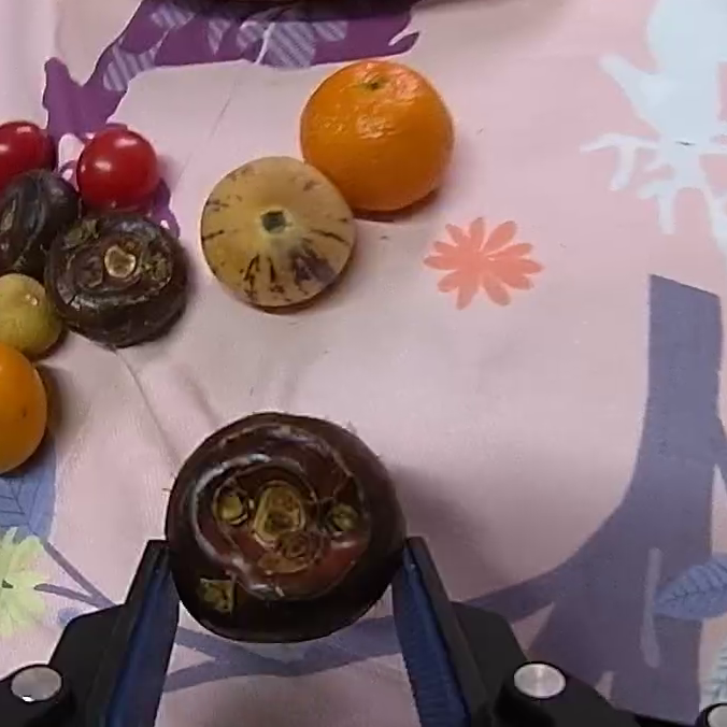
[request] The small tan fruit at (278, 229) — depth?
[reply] Roughly 17.1 cm.
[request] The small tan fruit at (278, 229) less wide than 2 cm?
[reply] No.
